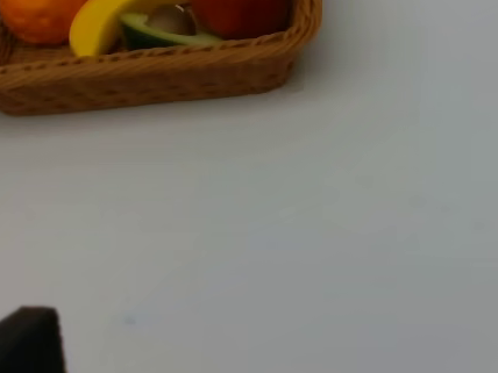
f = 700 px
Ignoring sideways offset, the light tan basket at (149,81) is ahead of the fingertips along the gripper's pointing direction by 39.5cm.
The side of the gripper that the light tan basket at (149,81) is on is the left.
